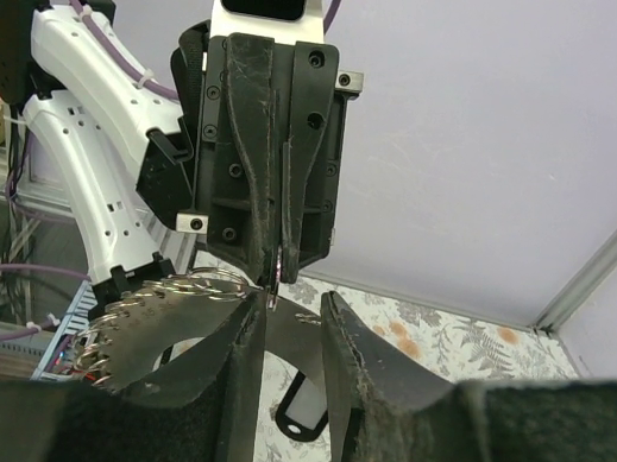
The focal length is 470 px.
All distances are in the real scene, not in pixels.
<question>What's the length of the vector from the spot at pixel 408,86 to the spot at pixel 553,318?</question>
<answer>Somewhere around 58 centimeters.</answer>
<question>Is the spot at pixel 611,227 nearer than 110 centimeters to the camera or not?</question>
<answer>yes</answer>
<question>what is distance of the spot at pixel 408,236 to the camera</question>
<answer>83 centimeters.</answer>
<question>Find the distance between the spot at pixel 408,86 and the camera.</question>
<answer>The depth is 68 centimeters.</answer>
<question>How far apart, point to point, are the spot at pixel 587,181 and the spot at pixel 83,207?</question>
<answer>The distance is about 75 centimeters.</answer>
<question>Compared with the spot at pixel 83,207, is the spot at pixel 587,181 farther from the camera?</question>
<answer>yes</answer>
